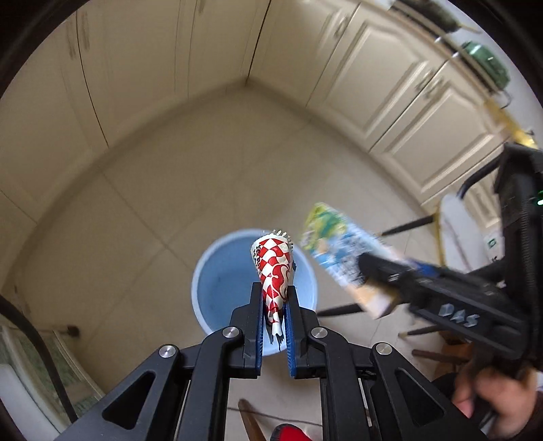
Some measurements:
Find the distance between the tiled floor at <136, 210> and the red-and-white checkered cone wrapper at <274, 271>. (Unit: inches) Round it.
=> 30 in
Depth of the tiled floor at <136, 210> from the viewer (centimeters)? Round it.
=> 70 cm
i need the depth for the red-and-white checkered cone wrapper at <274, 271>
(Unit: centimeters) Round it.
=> 12 cm
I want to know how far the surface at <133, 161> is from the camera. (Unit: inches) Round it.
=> 30 in
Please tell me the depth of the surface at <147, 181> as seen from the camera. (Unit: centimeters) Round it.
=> 75 cm
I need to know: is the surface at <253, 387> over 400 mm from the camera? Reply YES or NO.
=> YES
